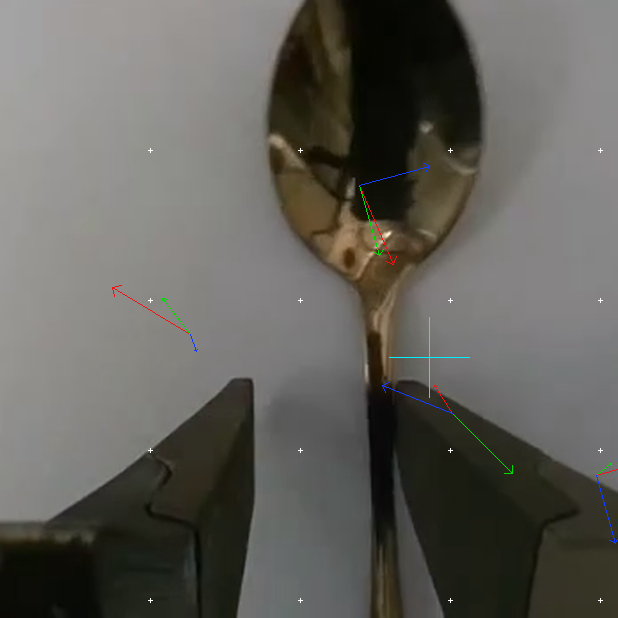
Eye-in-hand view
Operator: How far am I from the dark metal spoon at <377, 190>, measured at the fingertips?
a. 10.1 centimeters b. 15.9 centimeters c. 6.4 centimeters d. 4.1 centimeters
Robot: d. 4.1 centimeters
